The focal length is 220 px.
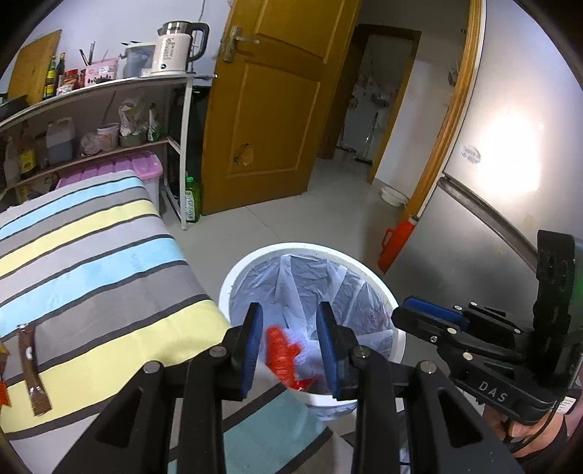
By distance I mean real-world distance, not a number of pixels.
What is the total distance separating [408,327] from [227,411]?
139 mm

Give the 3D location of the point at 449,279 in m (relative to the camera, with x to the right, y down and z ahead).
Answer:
(0.433, 0.079, 0.485)

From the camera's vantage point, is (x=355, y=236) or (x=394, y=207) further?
(x=394, y=207)

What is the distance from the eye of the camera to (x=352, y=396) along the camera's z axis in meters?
0.06

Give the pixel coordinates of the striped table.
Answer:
(91, 263)

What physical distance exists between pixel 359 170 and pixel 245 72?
89.59 inches

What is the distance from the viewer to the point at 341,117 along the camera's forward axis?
8.000 feet

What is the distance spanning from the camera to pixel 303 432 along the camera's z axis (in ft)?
0.39

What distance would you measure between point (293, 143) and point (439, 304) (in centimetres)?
115.7

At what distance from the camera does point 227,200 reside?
3.911ft

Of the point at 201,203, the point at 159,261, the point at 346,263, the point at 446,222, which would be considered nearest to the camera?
the point at 159,261

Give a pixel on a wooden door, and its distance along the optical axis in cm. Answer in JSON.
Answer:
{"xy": [269, 109], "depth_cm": 98.3}

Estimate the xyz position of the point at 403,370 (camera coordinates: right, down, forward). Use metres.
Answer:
(0.044, 0.045, 0.068)

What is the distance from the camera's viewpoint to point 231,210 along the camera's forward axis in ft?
4.11

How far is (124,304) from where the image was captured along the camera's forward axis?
155 millimetres

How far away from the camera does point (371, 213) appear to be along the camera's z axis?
170.8 centimetres

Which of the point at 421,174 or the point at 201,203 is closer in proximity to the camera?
the point at 201,203

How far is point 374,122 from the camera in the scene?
9.864 feet

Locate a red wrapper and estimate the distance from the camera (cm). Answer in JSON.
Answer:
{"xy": [282, 352], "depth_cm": 33.5}

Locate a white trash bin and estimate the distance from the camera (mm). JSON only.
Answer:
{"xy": [310, 249], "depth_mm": 350}

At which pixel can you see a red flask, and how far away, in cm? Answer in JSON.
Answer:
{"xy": [394, 248], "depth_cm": 101.6}

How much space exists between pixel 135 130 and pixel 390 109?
3.47 m

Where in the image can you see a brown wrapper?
(32,371)
